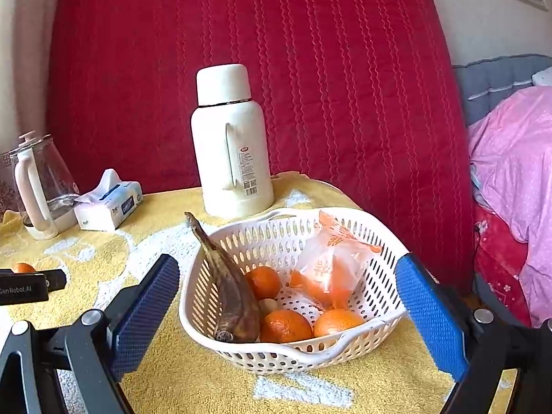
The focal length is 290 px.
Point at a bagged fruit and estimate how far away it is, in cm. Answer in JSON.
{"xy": [333, 259], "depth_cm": 23.2}
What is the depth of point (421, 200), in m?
0.991
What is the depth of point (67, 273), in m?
0.304
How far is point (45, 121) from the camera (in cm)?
89.4
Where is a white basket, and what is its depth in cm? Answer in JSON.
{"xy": [273, 238], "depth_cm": 28.6}
